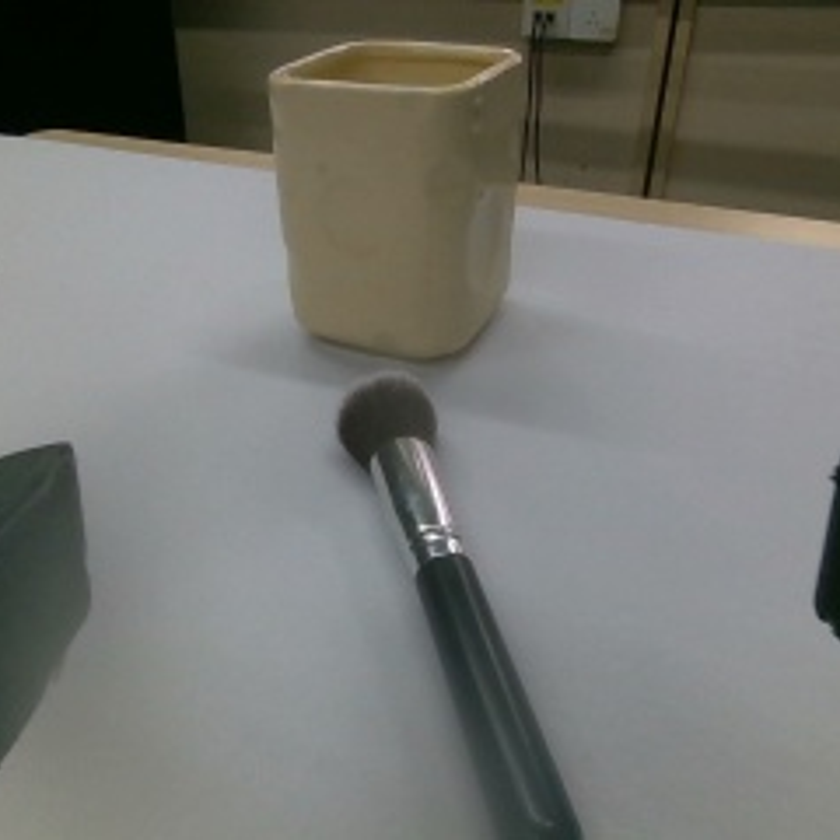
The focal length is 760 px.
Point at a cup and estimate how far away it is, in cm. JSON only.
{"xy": [400, 113], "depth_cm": 25.4}
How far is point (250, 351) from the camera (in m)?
0.329
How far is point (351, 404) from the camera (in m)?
0.257
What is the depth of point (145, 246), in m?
0.430
